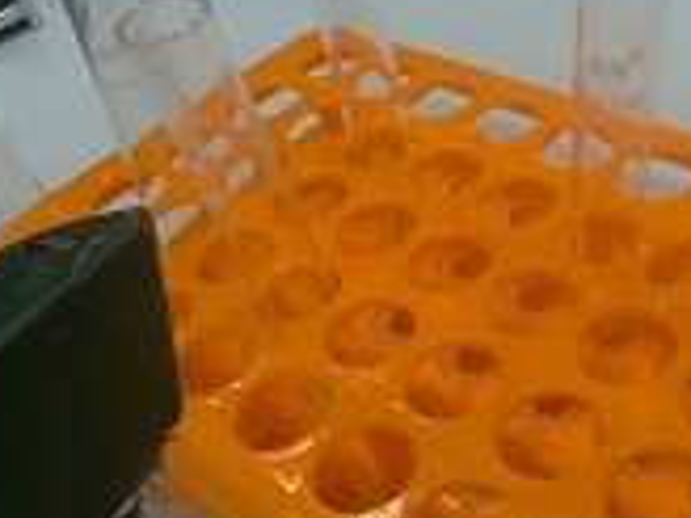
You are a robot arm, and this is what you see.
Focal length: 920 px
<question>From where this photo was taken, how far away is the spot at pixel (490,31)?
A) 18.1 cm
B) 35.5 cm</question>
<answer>B</answer>
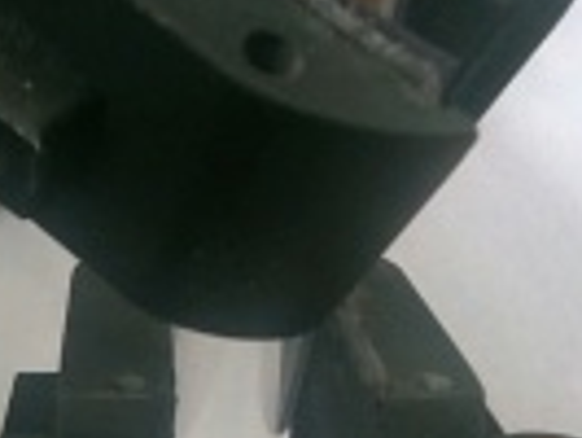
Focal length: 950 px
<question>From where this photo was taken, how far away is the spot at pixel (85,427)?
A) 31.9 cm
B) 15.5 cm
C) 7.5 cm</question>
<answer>C</answer>
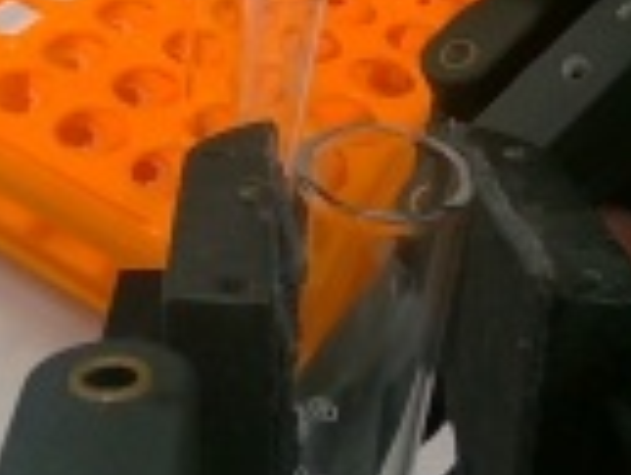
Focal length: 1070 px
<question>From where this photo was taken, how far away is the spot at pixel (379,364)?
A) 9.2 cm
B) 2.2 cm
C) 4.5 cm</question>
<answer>A</answer>
